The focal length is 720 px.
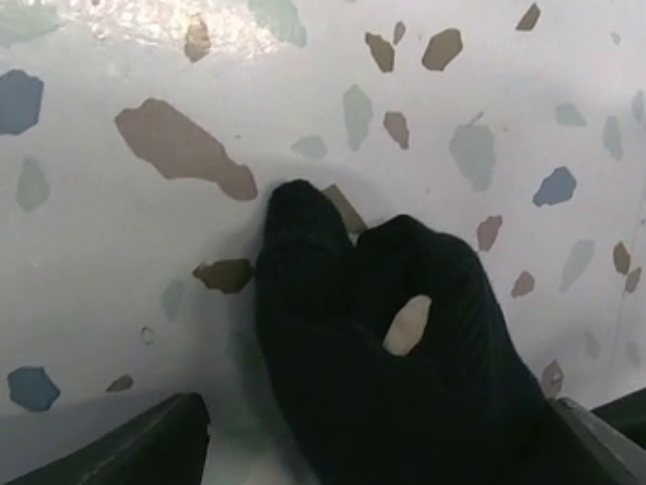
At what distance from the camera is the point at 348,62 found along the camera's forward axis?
161 millimetres

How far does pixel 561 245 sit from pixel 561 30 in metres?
0.063

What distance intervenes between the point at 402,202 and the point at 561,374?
9.6cm

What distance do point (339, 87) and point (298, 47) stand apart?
1.3 cm

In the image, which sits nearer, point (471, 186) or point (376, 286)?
point (376, 286)

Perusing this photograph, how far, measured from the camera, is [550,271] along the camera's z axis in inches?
8.51

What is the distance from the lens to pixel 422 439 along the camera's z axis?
0.417 ft

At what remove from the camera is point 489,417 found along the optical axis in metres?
0.131

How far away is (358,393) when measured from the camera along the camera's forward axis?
133 millimetres

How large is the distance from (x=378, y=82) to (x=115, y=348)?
81mm

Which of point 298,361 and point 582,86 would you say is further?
point 582,86

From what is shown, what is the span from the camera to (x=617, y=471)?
0.315ft

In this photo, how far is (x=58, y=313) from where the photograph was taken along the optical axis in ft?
0.446

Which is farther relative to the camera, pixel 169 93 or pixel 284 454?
pixel 284 454

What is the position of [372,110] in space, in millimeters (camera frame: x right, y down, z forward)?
(12, -30, 167)

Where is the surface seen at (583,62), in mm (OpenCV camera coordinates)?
(76, -53, 207)

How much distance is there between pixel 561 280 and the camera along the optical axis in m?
0.220

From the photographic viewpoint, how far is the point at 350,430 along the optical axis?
13.4 cm

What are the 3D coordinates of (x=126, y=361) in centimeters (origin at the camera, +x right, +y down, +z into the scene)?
(-3.8, 2.3, 14.4)

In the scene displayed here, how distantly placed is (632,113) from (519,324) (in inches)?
3.11

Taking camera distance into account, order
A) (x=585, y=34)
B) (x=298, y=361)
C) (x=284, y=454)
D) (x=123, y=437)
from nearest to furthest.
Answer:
(x=123, y=437) → (x=298, y=361) → (x=284, y=454) → (x=585, y=34)

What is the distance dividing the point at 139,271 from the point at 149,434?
3.6cm

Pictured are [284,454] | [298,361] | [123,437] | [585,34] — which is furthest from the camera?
[585,34]
